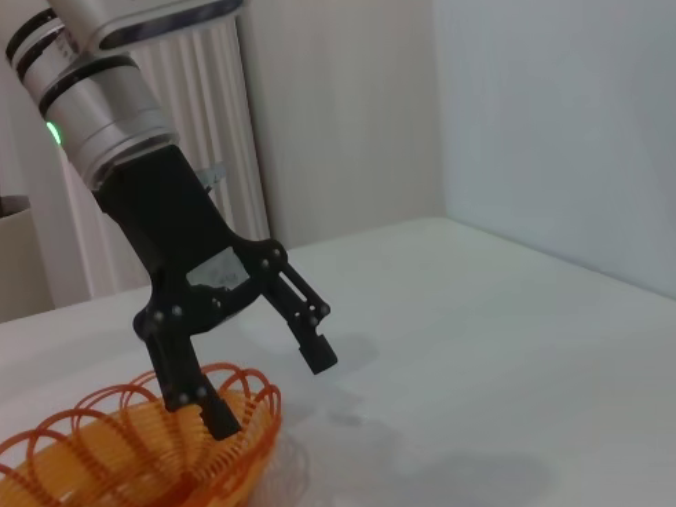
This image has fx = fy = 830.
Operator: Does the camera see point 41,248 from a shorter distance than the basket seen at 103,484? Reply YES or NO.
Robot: NO.
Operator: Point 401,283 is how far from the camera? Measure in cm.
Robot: 68.7 centimeters.
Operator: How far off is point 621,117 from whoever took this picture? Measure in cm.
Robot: 59.7 centimeters.
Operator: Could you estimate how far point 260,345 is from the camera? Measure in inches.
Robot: 23.6 inches.
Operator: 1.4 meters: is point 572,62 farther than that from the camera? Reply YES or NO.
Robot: NO.
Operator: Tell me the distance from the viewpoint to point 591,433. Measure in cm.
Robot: 43.5 centimeters.
